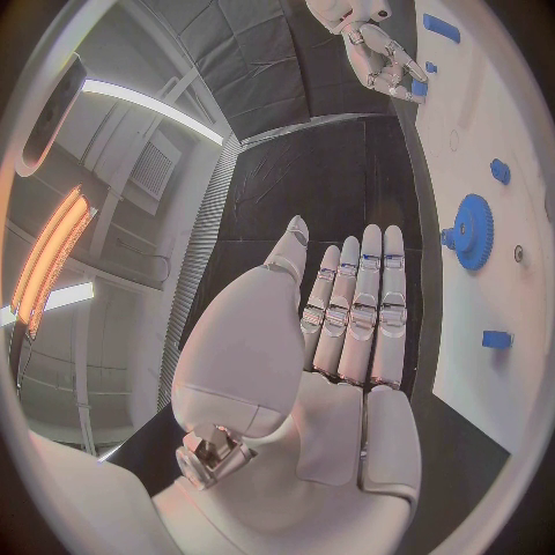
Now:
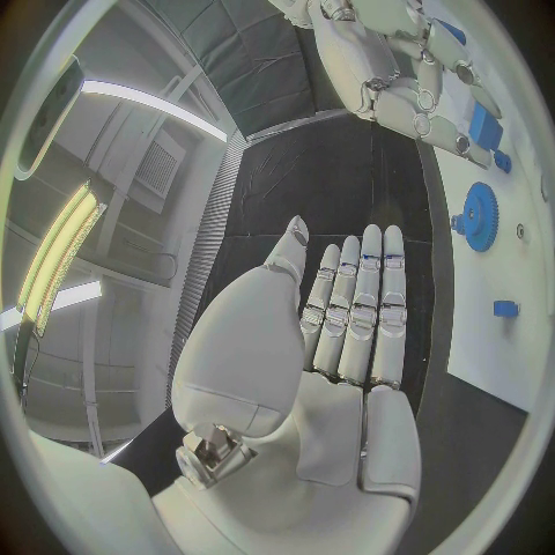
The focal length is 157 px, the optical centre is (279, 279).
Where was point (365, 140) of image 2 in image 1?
[359, 147]
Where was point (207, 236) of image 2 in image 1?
[200, 239]
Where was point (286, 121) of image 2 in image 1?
[280, 127]
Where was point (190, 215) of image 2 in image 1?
[184, 218]
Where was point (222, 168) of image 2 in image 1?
[216, 171]
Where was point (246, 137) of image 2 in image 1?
[241, 141]
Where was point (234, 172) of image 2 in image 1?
[228, 176]
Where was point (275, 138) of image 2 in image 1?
[270, 142]
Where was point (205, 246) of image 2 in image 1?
[198, 250]
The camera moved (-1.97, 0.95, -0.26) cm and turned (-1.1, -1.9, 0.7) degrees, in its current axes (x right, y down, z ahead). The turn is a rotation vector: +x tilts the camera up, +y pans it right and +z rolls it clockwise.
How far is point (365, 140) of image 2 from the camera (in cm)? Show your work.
In image 1: (359, 147)
Lens distortion: too large to triangulate
Depth by eye ~ 70.5 cm
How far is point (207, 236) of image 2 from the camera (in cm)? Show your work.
In image 1: (200, 239)
Lens distortion: too large to triangulate
Depth by eye ~ 132.2 cm
